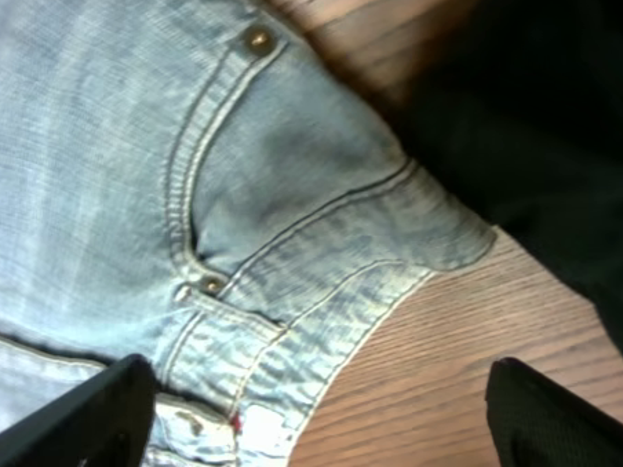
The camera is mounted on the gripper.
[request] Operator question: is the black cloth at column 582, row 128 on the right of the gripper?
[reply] Yes.
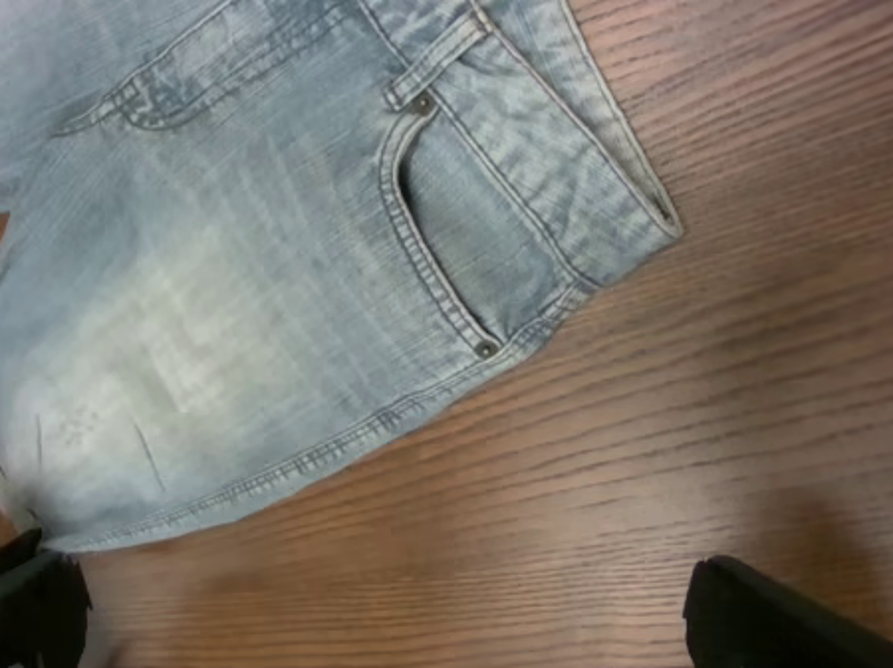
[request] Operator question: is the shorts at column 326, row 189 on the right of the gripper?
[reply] No.
